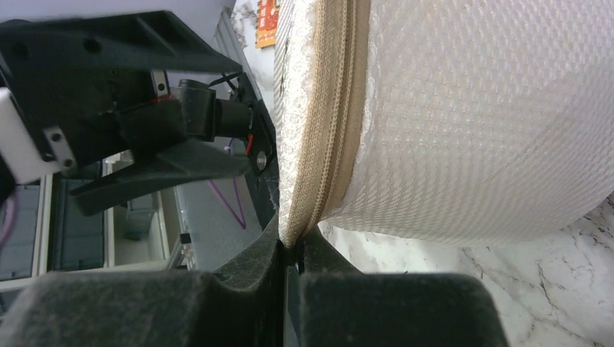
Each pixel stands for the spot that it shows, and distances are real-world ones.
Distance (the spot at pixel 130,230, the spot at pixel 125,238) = 6.2 centimeters
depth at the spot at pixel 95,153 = 22.3 centimeters
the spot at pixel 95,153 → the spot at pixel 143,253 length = 223.0 centimeters
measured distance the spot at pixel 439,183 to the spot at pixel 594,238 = 15.6 centimeters
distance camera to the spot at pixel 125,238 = 217.9 centimeters
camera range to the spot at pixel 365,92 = 8.2 centimeters
